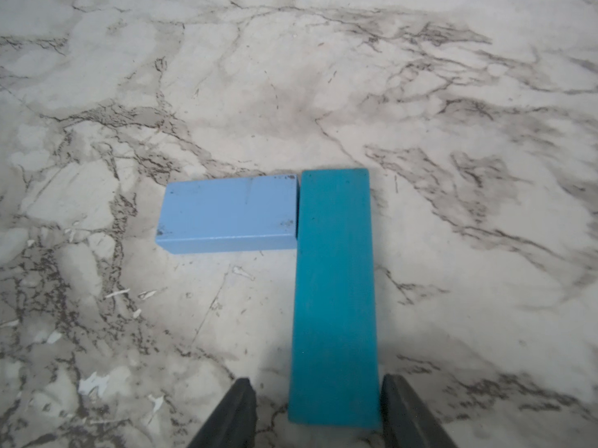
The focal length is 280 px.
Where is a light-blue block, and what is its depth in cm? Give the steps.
Position in the image: (237, 214)
Opposite edges: (160, 217), (296, 211)
Span in the image = √((296 - 160)² + (217 - 211)²) = 136 px
True span ≈ 6.0 cm
Depth = focal length × true span / span in the image = 280 × 6.0 / 136 = 12.4 cm
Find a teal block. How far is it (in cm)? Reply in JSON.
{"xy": [335, 382], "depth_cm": 8.9}
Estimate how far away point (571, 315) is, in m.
0.101
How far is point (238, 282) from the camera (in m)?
0.118
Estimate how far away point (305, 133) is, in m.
0.144
